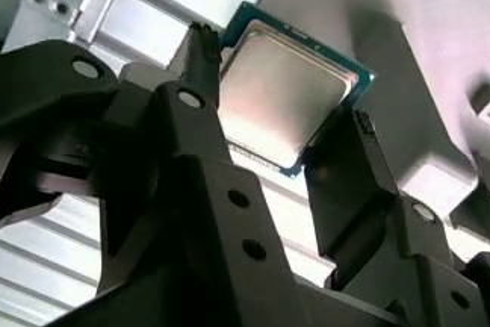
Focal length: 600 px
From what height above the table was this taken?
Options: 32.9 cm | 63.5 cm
32.9 cm
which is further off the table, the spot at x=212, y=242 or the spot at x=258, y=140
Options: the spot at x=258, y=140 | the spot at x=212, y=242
the spot at x=212, y=242
